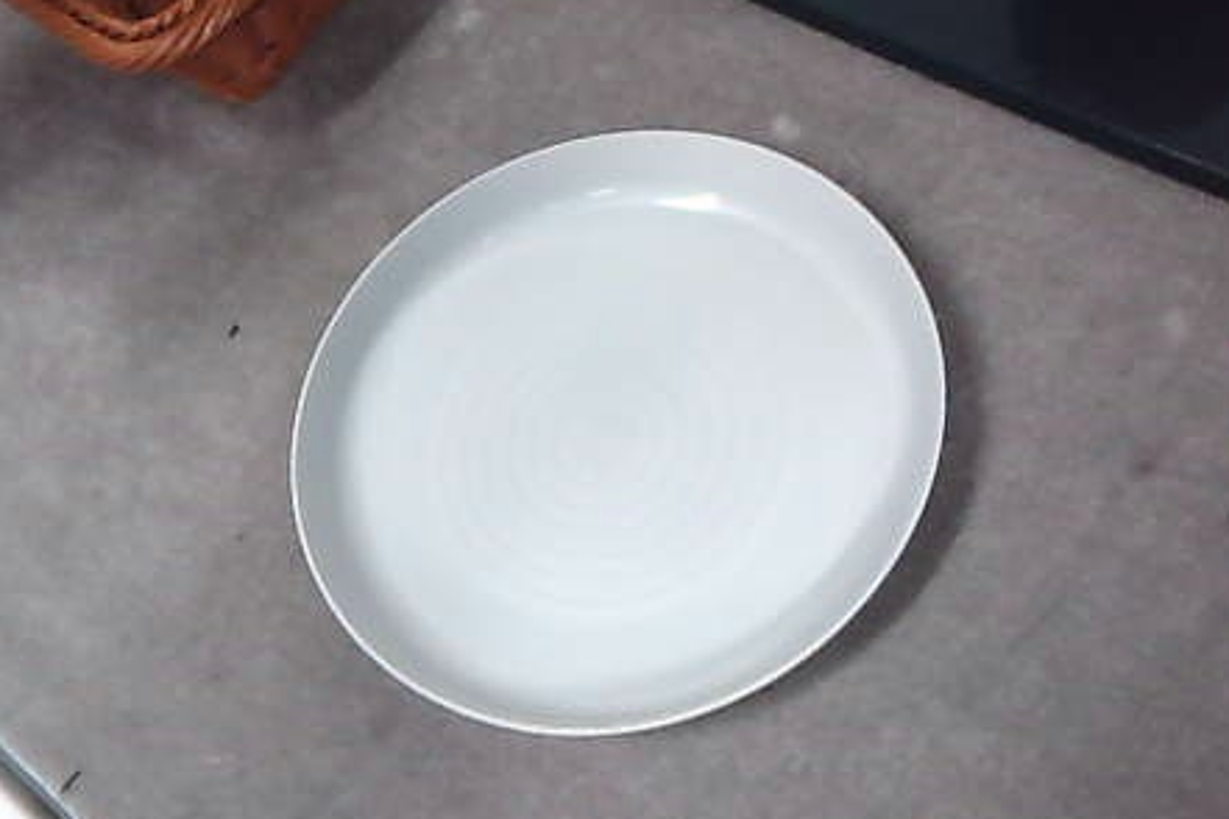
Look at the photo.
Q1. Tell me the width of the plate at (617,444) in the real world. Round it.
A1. 18 cm.

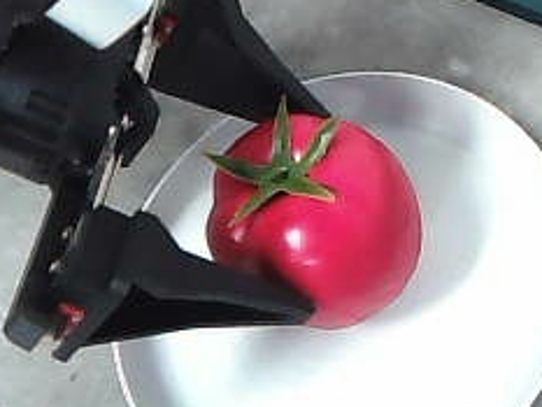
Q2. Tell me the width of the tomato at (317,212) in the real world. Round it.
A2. 8 cm.

